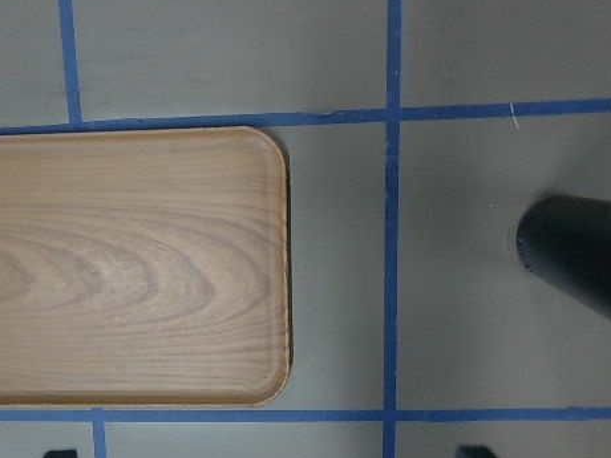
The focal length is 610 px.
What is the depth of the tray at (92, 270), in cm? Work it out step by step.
True span ~ 22.3 cm
Edge pixels: (90, 135), (99, 404)
Apparent span = sqrt((99 - 90)**2 + (404 - 135)**2) = 269 px
Depth = focal length * true span / apparent span = 610 * 22.3 / 269 = 50.6 cm
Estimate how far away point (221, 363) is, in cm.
49.9
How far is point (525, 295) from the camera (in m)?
0.474
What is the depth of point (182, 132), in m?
0.470
